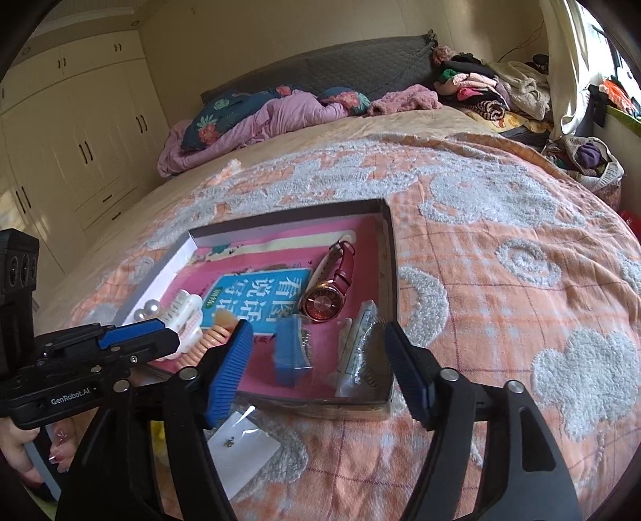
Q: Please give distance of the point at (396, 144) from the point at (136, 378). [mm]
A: Approx. 712 mm
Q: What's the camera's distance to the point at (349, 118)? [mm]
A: Approx. 1253 mm
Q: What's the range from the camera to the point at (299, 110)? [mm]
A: Approx. 1244 mm
